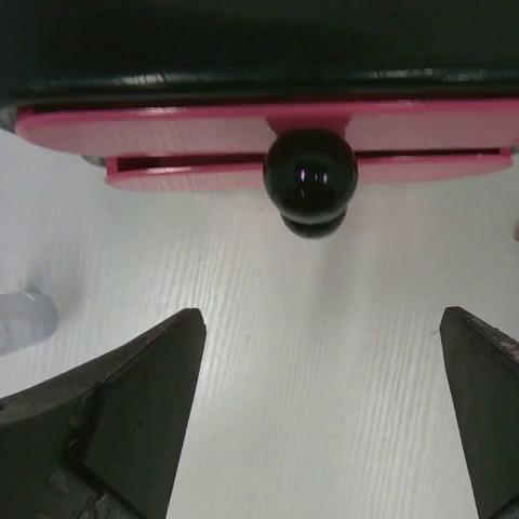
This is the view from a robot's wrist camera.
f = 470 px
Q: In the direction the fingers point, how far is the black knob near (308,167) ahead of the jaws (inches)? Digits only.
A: 1.2
